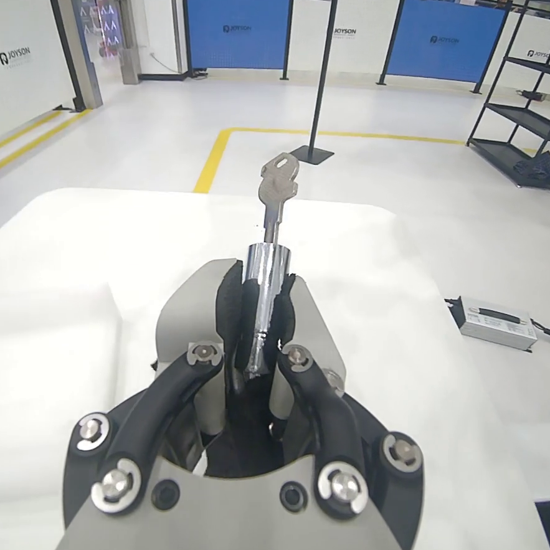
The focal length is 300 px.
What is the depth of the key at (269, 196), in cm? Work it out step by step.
True span ≈ 1.4 cm
Opposite edges: (258, 195), (289, 199)
Span in pixels = √((289 - 258)² + (199 - 195)²) = 31 px
Distance from the camera = focal length × true span / span in pixels = 300 × 1.4 / 31 = 13.5 cm
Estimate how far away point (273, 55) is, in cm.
406.6
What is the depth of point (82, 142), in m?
2.540
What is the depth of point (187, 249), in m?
0.396
